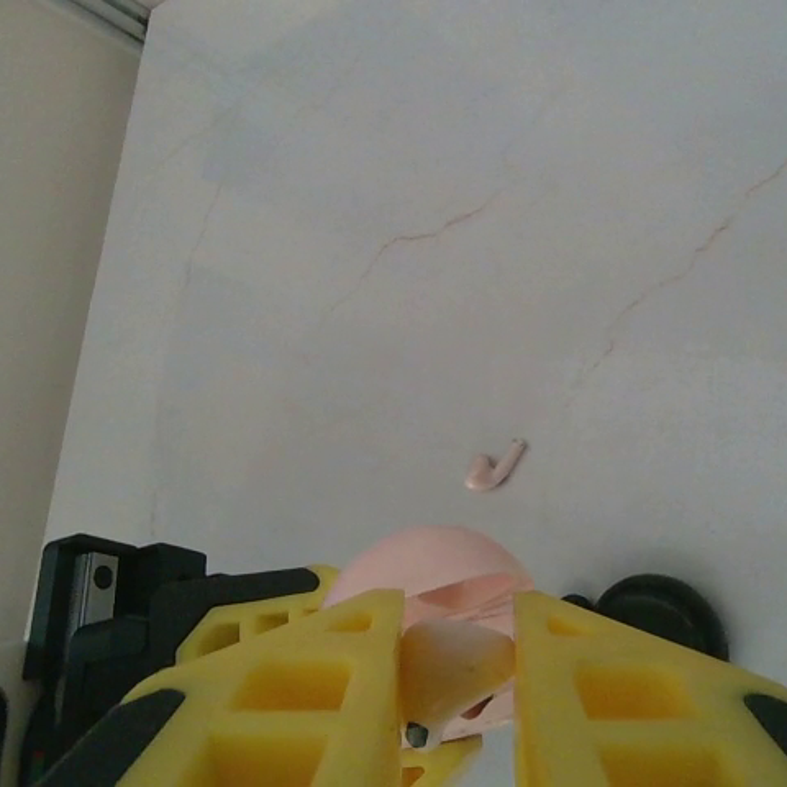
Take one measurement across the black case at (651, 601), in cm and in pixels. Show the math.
Actual size ≈ 4.0 cm
Endpoints: (611, 587), (723, 628)
Size in the image = √((723 − 611)² + (628 − 587)²) = 119 px
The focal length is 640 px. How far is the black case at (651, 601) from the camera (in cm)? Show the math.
Distance = focal length × actual size / size in the image = 640 × 4.0 / 119 = 21.5 cm
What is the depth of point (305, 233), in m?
0.422
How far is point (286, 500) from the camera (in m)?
0.388
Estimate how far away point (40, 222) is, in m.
0.655
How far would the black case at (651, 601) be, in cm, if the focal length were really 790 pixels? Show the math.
Distance = focal length × actual size / size in the image = 790 × 4.0 / 119 = 26.6 cm
